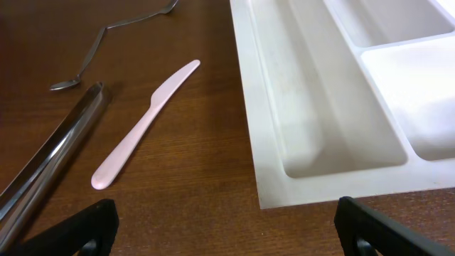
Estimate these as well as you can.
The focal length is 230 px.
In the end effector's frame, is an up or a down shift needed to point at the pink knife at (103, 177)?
Down.
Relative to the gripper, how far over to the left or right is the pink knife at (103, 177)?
11.6 centimeters left.
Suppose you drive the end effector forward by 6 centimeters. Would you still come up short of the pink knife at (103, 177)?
Yes.
